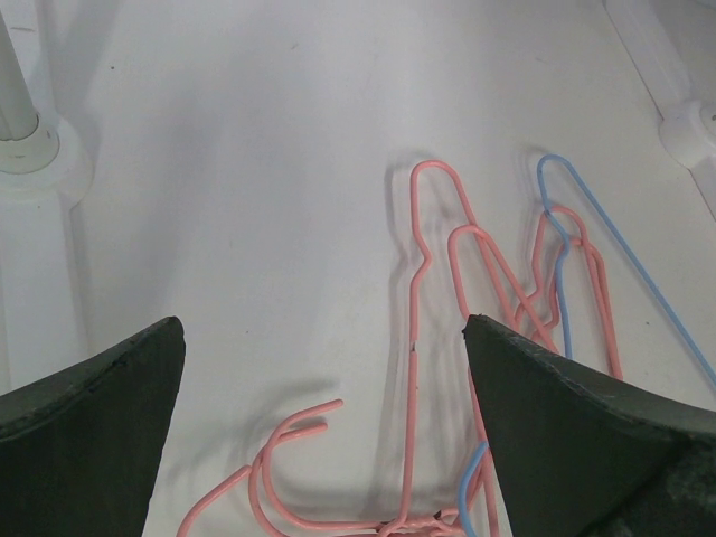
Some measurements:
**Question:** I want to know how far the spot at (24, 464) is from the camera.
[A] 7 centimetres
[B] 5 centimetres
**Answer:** [A]

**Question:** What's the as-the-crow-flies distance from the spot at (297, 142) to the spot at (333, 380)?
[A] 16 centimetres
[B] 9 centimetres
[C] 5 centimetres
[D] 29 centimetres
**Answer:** [A]

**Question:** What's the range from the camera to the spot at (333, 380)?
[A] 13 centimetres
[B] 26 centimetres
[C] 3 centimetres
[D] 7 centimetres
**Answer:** [B]

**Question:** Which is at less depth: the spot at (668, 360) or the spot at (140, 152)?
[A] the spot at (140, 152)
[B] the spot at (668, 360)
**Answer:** [A]

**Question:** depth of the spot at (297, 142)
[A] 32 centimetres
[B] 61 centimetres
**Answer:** [A]

